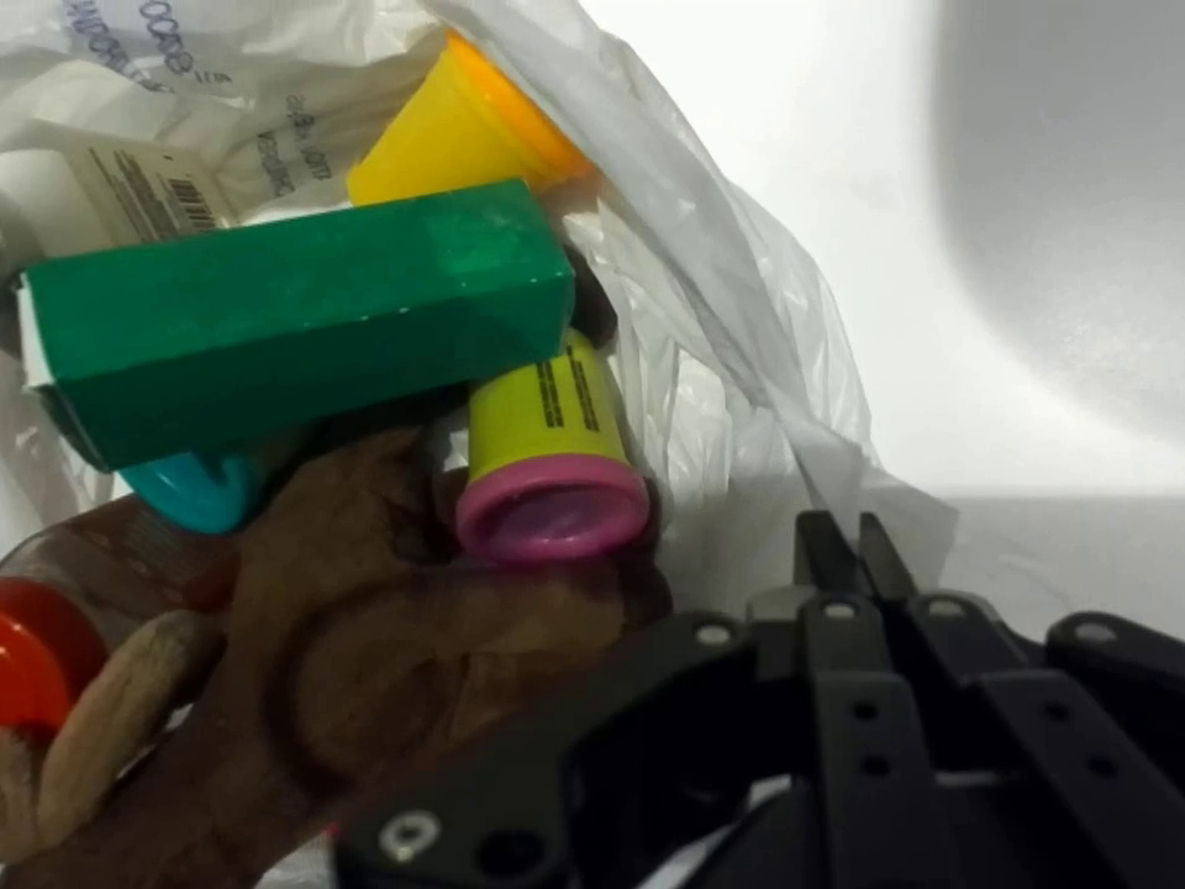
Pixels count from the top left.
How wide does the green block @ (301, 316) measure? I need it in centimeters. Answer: About 4.4 centimeters.
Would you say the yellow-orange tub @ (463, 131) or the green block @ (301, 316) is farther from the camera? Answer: I'd go with the yellow-orange tub.
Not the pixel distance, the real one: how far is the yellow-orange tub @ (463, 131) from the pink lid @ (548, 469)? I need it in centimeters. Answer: Approximately 8.6 centimeters.
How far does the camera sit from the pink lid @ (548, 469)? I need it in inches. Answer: Close to 8.8 inches.
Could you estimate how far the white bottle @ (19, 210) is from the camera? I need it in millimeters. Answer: About 189 millimeters from the camera.
